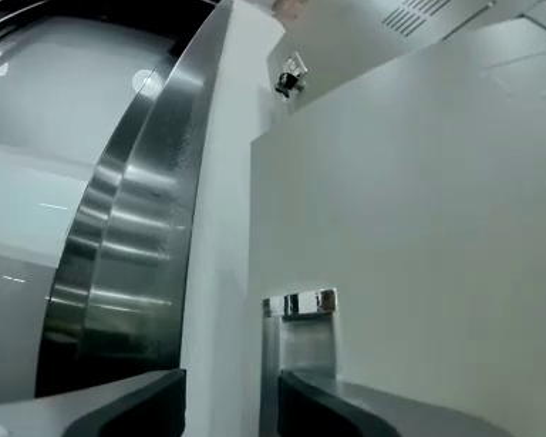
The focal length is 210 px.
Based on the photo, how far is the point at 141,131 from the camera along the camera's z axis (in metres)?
0.212

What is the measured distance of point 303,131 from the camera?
0.152 metres

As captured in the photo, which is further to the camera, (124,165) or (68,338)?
(124,165)

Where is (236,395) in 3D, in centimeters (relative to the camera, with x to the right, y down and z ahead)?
(-2.6, 14.7, 14.0)

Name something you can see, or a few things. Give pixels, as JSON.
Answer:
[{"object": "metal handle", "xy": [302, 306]}]

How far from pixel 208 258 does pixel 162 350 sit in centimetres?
9.1

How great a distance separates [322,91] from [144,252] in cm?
28.3

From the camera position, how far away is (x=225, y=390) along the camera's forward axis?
0.137 meters

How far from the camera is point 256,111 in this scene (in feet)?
1.275

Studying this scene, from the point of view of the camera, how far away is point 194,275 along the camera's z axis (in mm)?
173

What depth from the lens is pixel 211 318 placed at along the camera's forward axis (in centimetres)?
16.3

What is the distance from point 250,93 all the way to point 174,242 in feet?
1.213

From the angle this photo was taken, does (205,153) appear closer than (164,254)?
No

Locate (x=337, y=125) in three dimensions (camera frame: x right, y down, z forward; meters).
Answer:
(0.042, -0.060, 0.139)

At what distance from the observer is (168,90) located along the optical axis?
27.5 centimetres

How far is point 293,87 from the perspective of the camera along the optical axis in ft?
1.053

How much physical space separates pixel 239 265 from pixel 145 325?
0.106 meters
